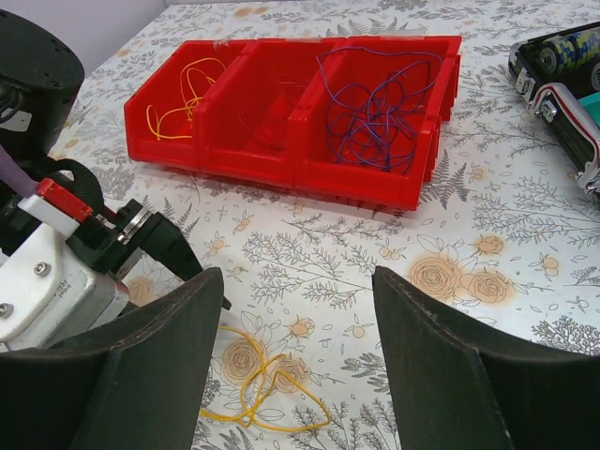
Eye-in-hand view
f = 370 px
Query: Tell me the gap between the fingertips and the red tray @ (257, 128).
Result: 35.2 cm
